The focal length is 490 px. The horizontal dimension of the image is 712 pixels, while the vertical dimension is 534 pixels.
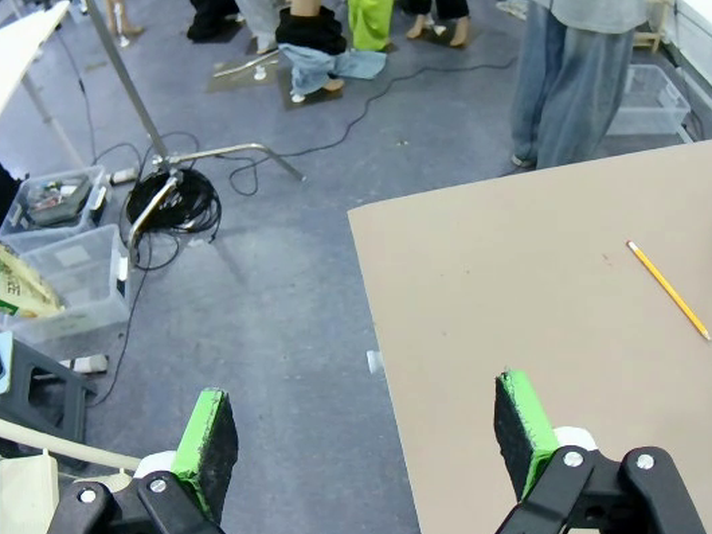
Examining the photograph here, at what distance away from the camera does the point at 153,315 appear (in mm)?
1671

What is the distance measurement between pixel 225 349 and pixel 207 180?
2.546 ft

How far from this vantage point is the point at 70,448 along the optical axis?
1.023 metres

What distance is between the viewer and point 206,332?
5.274 feet

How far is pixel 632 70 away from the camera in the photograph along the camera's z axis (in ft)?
6.431

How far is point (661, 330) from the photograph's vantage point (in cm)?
52.0

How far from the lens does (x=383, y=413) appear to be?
1389mm

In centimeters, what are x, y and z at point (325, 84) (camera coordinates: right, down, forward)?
(-14.1, -87.2, 221.2)

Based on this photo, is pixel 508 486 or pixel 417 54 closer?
pixel 508 486

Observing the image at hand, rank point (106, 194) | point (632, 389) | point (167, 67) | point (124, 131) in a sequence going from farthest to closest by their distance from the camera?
point (167, 67), point (124, 131), point (106, 194), point (632, 389)

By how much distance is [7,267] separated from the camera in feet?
4.848

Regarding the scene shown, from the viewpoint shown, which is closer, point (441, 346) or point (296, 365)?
point (441, 346)

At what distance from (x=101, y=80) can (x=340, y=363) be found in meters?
2.526

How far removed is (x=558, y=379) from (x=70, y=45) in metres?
4.152

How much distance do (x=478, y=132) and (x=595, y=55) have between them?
85.9 centimetres

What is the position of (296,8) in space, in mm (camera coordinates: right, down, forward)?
(-252, -1109, 1884)

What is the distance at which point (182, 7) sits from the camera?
3.134 metres

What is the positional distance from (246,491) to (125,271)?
91.3cm

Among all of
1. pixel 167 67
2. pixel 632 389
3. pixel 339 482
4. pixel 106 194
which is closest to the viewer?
pixel 632 389

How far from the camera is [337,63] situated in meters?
2.292

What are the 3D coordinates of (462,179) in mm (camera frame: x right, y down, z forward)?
(420, -341, 1863)

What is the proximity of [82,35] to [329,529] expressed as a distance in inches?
155.73

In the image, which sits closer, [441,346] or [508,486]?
[508,486]
